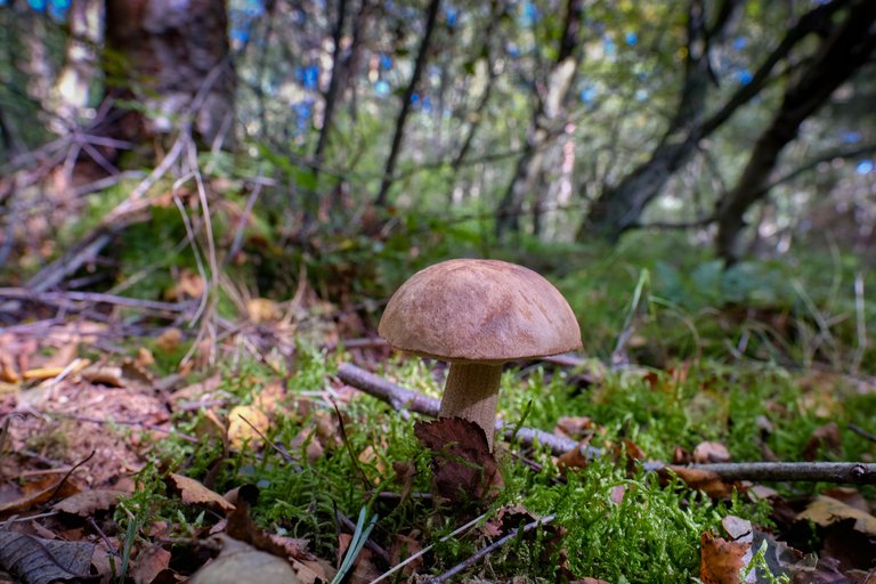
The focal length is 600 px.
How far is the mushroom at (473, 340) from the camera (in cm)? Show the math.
Edges: (381, 315), (496, 418)
Physical size ≈ 5.8 cm
Size in the image = sqrt((496 - 381)^2 + (418 - 315)^2) = 154 px
Distance from the camera = focal length * physical size / size in the image = 600 * 5.8 / 154 = 22.6 cm
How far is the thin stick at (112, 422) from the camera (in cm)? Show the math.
Edges: (44, 414), (199, 442)
Physical size ≈ 8.4 cm
Size in the image = sqrt((199 - 44)^2 + (442 - 414)^2) = 158 px
Distance from the camera = focal length * physical size / size in the image = 600 * 8.4 / 158 = 31.9 cm
